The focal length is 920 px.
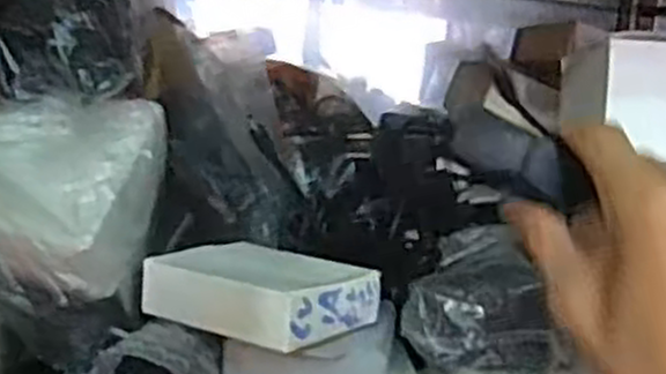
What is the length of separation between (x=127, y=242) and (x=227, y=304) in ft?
0.200

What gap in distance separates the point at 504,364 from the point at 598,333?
155mm

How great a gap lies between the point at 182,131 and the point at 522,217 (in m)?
0.228

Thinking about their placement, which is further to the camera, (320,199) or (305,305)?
(320,199)

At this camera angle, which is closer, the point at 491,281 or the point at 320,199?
the point at 491,281

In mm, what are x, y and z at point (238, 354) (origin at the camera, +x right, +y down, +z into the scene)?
(-47, 85, 469)

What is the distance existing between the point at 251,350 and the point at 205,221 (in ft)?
0.375

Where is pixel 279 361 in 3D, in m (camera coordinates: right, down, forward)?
(-0.026, 0.087, 0.459)

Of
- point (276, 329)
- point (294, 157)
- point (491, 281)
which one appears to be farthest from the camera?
point (294, 157)

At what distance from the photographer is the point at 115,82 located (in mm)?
488

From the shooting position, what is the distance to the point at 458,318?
510 millimetres

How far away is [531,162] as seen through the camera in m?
0.407

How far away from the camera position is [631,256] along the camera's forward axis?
13.64 inches

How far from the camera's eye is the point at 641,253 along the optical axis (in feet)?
1.125

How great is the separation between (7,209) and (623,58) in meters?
0.331

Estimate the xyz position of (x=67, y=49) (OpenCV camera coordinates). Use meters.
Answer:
(-0.129, -0.067, 0.464)

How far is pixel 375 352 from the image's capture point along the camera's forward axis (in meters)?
0.461

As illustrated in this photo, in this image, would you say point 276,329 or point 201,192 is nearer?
point 276,329

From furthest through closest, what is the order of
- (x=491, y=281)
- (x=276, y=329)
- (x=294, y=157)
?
(x=294, y=157) > (x=491, y=281) > (x=276, y=329)

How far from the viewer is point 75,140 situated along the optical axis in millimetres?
487

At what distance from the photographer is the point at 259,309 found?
44.2cm

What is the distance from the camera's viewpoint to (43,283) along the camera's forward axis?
1.469ft

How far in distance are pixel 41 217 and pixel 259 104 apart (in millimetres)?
167
